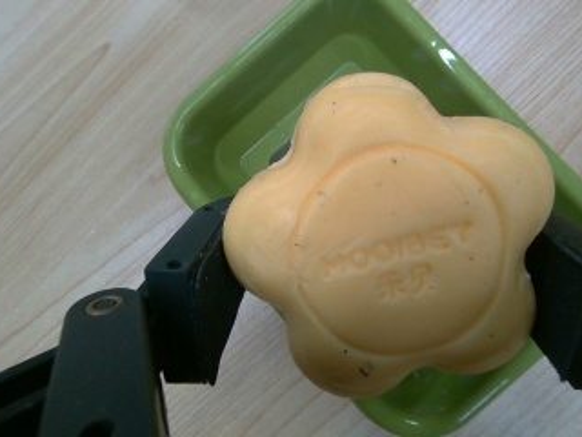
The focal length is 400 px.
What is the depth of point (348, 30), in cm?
13.1
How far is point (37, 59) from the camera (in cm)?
16.5
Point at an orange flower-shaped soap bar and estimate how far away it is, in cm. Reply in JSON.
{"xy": [382, 226], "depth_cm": 6.3}
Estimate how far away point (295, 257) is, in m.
0.065
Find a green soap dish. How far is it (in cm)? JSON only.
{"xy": [331, 39], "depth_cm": 13.3}
